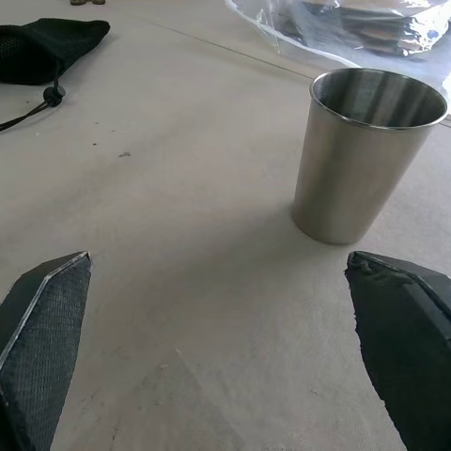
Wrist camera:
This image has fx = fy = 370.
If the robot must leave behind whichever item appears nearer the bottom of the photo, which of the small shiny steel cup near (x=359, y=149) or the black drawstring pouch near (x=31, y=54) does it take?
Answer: The black drawstring pouch.
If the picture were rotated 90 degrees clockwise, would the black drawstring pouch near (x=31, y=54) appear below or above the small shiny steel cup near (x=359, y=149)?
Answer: Above.
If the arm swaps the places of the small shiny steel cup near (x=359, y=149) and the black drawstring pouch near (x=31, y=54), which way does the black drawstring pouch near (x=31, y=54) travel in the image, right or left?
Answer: Right.
